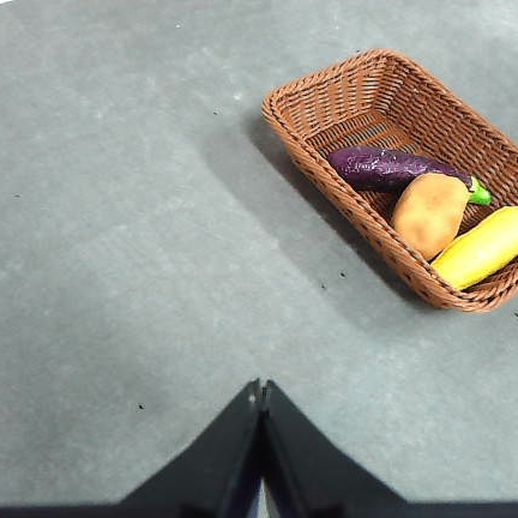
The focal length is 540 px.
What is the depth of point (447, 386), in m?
0.459
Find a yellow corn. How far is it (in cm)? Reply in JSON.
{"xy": [509, 230], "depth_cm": 48.8}
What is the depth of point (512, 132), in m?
0.652
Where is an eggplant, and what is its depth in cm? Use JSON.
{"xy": [365, 167], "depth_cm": 52.1}
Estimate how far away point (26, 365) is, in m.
0.423
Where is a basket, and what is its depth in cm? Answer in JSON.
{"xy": [378, 98], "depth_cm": 63.5}
